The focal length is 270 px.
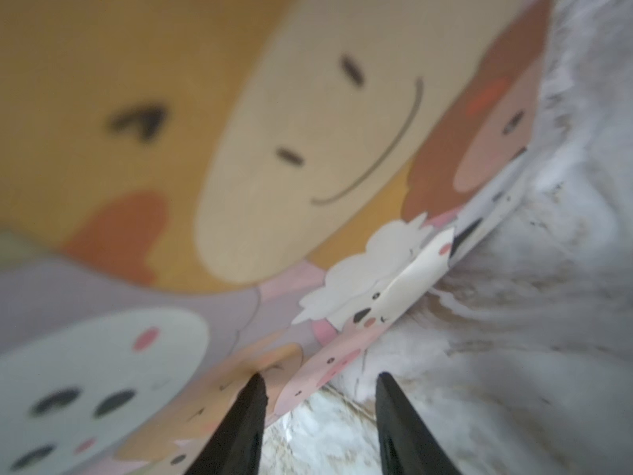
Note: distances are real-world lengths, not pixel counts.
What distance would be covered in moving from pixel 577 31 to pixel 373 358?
18.8cm

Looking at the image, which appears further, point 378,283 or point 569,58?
point 569,58

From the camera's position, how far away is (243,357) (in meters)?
0.082

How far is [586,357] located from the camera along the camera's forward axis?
3.52 inches

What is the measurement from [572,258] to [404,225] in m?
0.075

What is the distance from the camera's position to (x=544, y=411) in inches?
3.64

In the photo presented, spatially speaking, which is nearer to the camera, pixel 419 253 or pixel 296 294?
pixel 296 294

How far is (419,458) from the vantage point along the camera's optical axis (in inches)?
2.33

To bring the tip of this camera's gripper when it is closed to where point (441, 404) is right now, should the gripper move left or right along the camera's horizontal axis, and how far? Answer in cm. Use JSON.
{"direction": "right", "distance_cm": 5.5}

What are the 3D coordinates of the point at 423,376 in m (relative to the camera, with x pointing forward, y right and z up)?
(0.126, 0.051, -0.062)

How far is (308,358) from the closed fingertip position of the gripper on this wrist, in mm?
18

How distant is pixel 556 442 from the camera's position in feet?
0.288

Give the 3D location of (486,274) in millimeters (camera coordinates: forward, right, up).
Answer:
(122, 79, -16)

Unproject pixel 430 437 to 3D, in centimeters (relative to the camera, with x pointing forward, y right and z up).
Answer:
(6.5, 2.8, -4.6)

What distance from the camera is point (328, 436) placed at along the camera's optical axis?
154mm

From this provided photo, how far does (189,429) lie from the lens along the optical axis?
0.312ft

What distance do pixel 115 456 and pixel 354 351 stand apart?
0.339ft

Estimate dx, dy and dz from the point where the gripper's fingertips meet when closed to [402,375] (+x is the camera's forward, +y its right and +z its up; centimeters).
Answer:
(4.0, 4.3, -1.5)

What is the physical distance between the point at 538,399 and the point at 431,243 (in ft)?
0.209

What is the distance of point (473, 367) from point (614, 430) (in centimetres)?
4.1

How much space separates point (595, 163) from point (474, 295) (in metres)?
0.069

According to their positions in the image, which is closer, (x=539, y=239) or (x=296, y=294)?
(x=296, y=294)

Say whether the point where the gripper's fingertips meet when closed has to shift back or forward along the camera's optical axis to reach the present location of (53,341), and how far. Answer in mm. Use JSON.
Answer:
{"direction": "back", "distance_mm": 50}

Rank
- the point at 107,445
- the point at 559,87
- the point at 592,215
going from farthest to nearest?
the point at 559,87, the point at 592,215, the point at 107,445

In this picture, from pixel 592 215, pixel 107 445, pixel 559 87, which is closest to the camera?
pixel 107 445

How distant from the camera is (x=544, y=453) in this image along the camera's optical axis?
0.292 ft

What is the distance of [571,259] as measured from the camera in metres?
0.101
